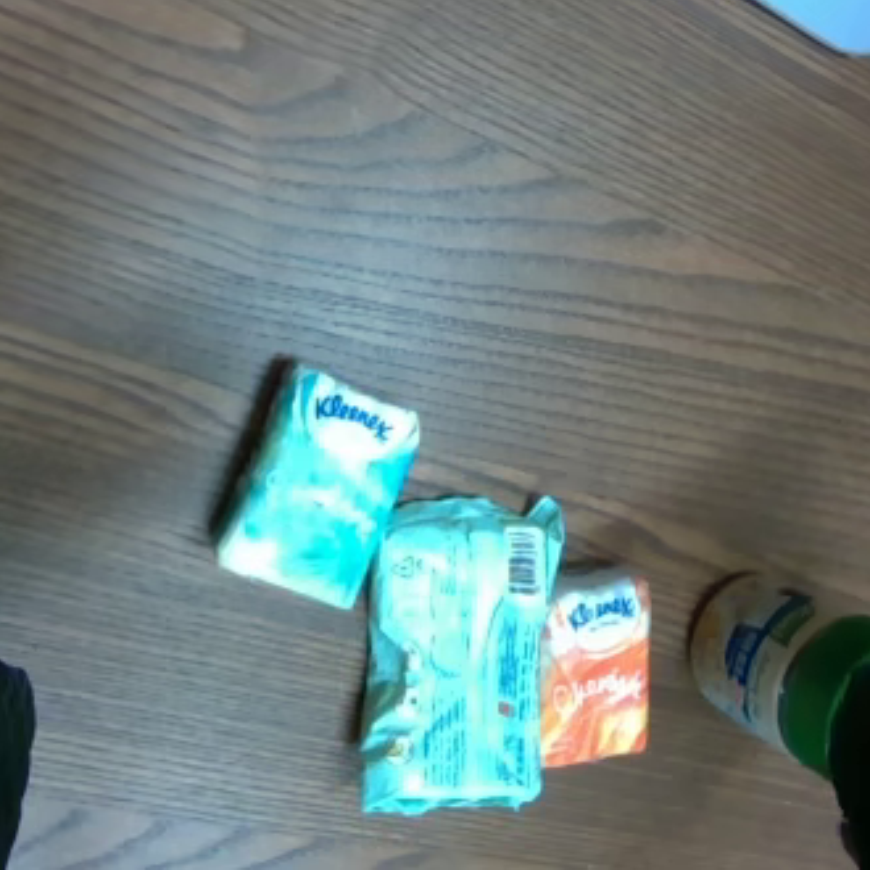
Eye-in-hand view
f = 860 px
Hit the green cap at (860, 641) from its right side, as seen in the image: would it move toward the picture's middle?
yes
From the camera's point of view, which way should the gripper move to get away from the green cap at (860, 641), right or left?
left
